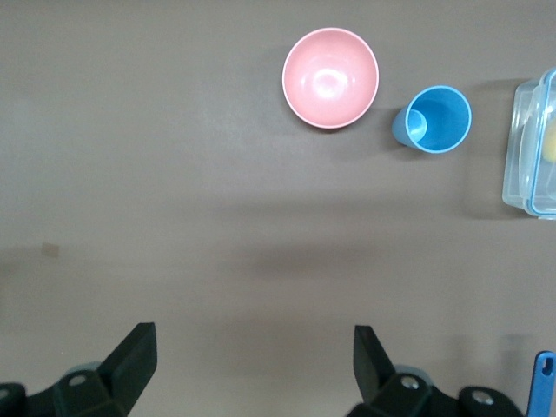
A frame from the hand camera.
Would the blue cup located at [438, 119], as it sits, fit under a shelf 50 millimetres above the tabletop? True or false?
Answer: false
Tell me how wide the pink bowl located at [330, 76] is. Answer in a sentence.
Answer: The span of the pink bowl located at [330, 76] from edge to edge is 133 millimetres.
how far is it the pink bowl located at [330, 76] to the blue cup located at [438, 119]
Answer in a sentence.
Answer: The straight-line distance between the pink bowl located at [330, 76] and the blue cup located at [438, 119] is 170 millimetres.
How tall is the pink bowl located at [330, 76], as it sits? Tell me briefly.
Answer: The pink bowl located at [330, 76] stands 50 millimetres high.
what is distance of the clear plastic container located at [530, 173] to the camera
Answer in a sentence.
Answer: The clear plastic container located at [530, 173] lies at roughly 456 millimetres from the camera.
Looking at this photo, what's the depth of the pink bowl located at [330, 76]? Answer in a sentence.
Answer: Seen from the camera, the pink bowl located at [330, 76] lies at a depth of 503 millimetres.
